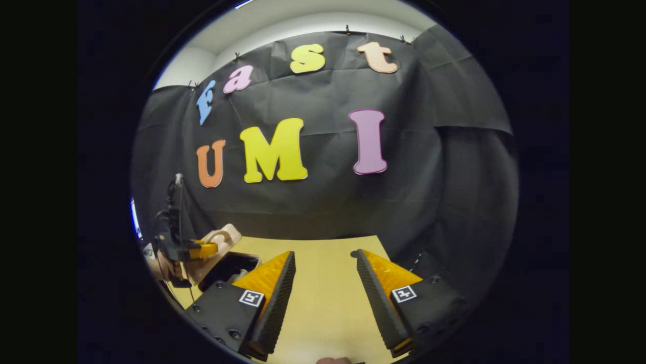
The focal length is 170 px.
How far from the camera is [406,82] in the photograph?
66.7 centimetres

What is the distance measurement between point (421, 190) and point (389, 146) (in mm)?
310

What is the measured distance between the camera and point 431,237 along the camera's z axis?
83.1 cm

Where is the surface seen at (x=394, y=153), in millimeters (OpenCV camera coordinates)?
(343, -160, 748)

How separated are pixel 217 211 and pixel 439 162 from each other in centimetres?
129.9

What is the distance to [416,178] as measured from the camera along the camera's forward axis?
2.518 ft

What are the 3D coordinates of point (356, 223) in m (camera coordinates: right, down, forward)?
(0.175, 0.236, 0.822)

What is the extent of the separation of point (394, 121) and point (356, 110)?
0.191 meters

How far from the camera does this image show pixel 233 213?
86.4 cm

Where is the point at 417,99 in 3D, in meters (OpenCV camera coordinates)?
(0.501, -0.520, 0.696)

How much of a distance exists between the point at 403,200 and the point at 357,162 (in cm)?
33.1

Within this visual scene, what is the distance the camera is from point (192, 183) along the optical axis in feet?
2.696

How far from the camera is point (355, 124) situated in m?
0.727

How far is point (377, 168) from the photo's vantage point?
0.757m

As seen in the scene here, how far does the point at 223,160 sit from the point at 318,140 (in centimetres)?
54.7

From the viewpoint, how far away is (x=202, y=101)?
0.741 m

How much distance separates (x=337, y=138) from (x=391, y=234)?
0.629 metres

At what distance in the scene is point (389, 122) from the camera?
0.717 metres
